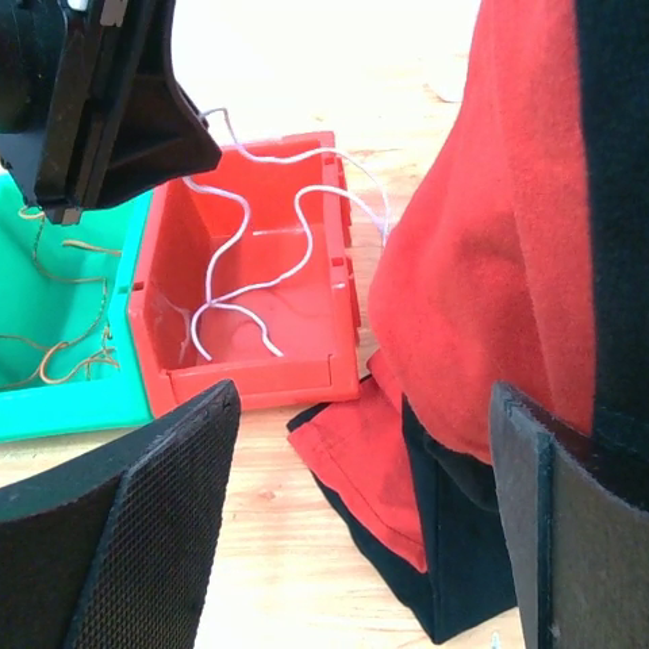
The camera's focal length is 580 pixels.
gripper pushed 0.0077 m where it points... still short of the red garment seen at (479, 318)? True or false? true
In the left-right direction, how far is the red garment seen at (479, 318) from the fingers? 0.030 m right
